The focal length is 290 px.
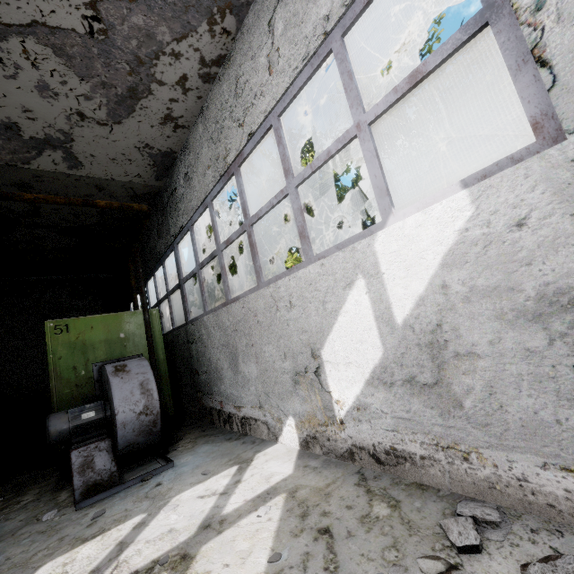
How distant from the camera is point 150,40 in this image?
15.5 ft

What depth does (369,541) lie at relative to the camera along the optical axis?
2.32 metres

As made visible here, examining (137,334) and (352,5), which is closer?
(352,5)

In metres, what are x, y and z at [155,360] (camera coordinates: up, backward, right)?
(-1.52, -5.97, -2.73)

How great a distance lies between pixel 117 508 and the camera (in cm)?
386

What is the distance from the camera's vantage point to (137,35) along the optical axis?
4617 mm

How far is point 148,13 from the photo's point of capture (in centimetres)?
436

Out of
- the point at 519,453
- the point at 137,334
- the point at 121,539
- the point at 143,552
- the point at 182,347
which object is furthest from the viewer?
the point at 182,347

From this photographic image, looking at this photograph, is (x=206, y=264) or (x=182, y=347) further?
(x=182, y=347)

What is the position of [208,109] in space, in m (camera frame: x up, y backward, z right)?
(3.70, -5.99, -1.64)

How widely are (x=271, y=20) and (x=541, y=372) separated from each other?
543 centimetres

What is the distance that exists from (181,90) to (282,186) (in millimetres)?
3509

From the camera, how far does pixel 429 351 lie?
9.04 feet

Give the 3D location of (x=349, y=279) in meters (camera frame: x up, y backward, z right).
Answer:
(0.09, -3.44, 0.75)

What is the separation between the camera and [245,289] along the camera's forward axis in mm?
24750

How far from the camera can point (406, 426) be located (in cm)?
300

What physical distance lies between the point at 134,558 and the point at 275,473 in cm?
171

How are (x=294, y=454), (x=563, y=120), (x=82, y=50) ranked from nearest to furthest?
(x=563, y=120), (x=294, y=454), (x=82, y=50)

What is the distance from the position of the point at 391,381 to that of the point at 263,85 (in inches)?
182

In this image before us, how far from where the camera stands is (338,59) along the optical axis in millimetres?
3375

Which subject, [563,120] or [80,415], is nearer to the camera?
[563,120]

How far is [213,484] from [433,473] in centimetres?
281

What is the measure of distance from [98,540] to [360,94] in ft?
19.1
